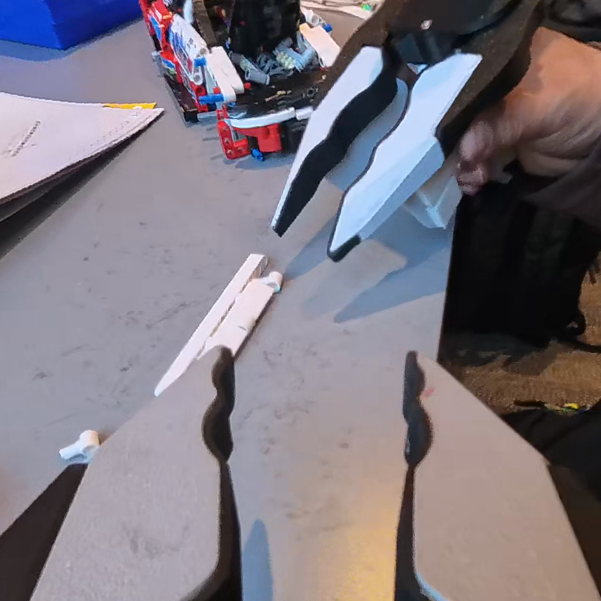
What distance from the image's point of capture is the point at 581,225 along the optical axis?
88.1 cm

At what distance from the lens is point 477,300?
1.038 metres

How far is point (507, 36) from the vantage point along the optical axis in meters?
0.240

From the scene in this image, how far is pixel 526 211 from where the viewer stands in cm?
86.7

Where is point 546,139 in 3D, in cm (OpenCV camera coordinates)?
(13.2, -7.9, 29.4)

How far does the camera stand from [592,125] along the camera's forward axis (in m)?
0.289

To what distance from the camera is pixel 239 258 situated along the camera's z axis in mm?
307

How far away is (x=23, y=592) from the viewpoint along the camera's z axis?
0.065 metres

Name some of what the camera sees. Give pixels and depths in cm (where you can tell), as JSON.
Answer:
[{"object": "small white connector", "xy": [80, 447]}, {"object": "grey table", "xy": [77, 293], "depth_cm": 30.4}]

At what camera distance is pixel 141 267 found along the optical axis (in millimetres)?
315

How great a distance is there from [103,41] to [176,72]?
0.687ft

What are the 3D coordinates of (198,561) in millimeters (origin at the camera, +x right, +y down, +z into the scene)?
(-15, 38, 69)
